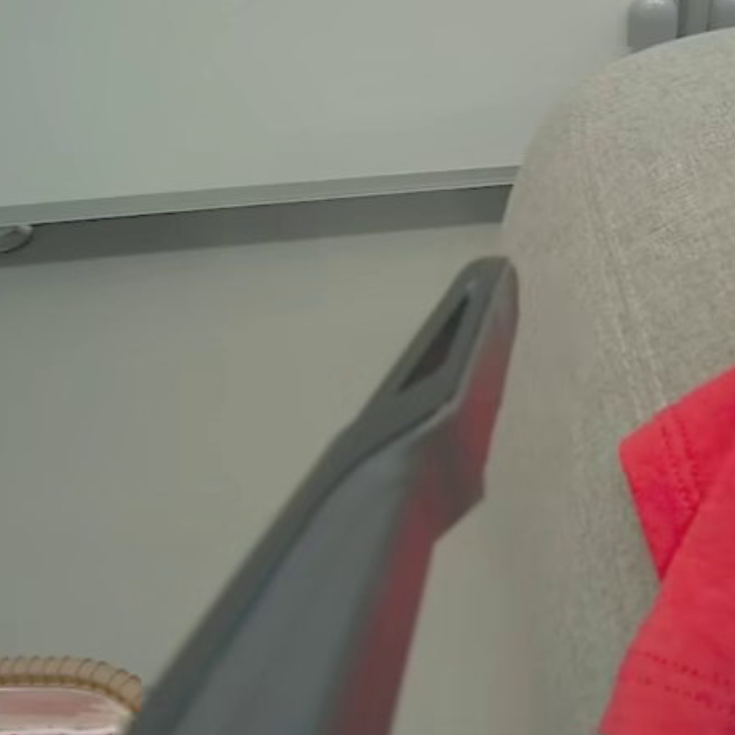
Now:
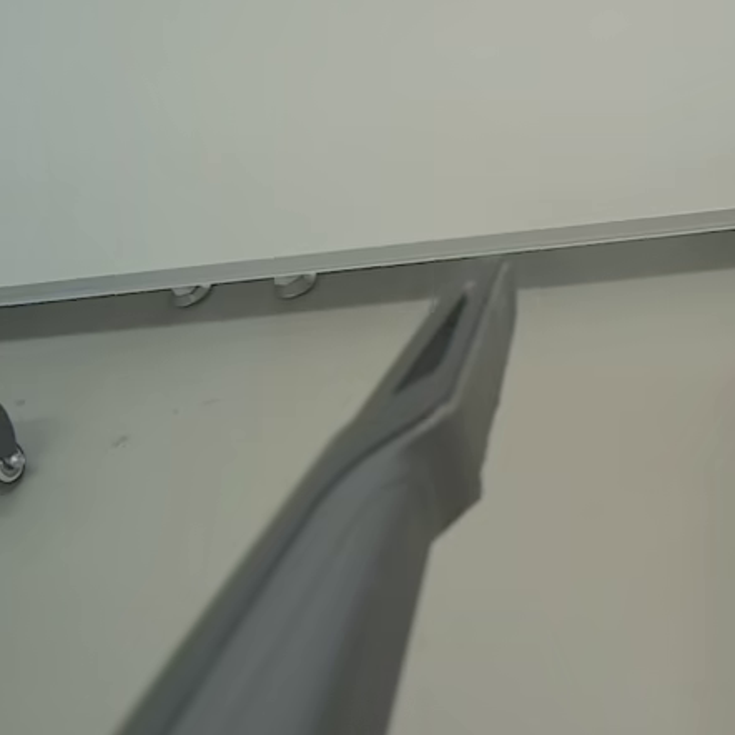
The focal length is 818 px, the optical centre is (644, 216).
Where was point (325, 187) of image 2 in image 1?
[44, 135]
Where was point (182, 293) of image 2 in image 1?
out of view
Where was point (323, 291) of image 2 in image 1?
[42, 244]
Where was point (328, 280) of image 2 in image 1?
[48, 232]
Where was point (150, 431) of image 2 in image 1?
out of view
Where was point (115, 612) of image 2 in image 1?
out of view
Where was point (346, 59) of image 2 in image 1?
[68, 9]
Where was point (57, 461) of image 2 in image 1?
out of view
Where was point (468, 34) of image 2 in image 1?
out of view
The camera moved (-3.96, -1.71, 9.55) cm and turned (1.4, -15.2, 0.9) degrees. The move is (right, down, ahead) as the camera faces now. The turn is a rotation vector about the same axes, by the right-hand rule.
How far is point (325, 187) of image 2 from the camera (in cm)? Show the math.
Same point in image 1: (44, 135)
Lens distortion: too large to triangulate
Depth by eye ≈ 60.6 cm
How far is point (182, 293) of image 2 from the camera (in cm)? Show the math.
Same point in image 1: out of view, so can't triangulate
Depth by eye ≈ 74.7 cm
